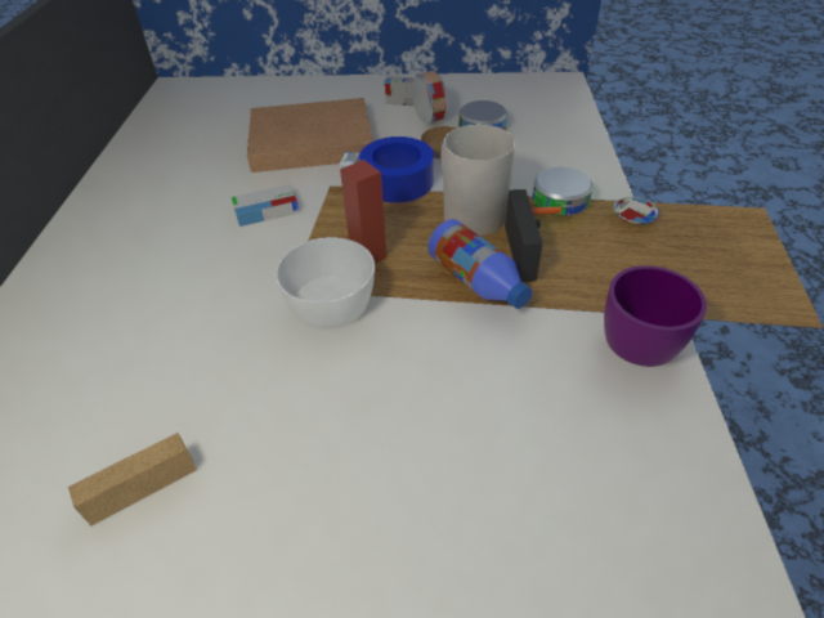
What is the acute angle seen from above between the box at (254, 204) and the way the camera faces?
71 deg.
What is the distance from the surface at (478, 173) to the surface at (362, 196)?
0.159 meters.
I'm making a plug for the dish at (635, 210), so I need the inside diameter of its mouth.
0.060 meters.
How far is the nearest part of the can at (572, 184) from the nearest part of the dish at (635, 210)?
0.035 meters.
